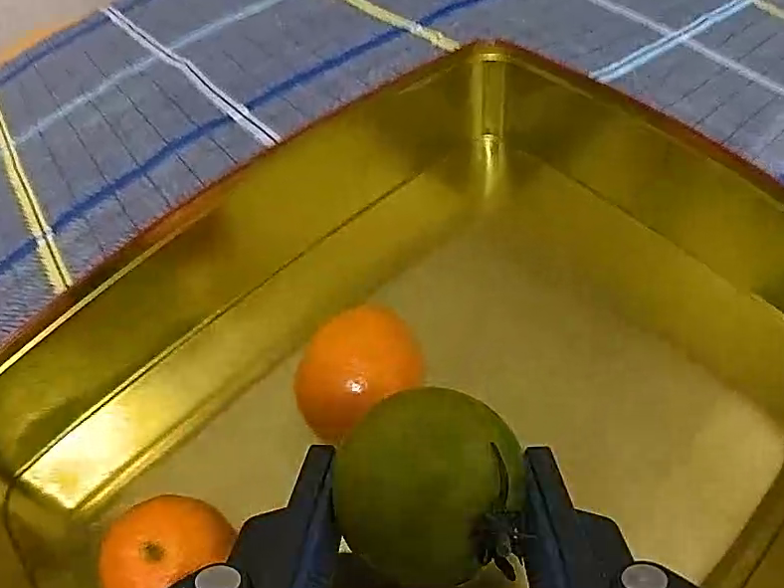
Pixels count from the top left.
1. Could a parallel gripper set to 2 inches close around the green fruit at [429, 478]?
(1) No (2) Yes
2
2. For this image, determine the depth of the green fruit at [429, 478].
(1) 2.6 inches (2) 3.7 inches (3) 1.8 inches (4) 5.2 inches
2
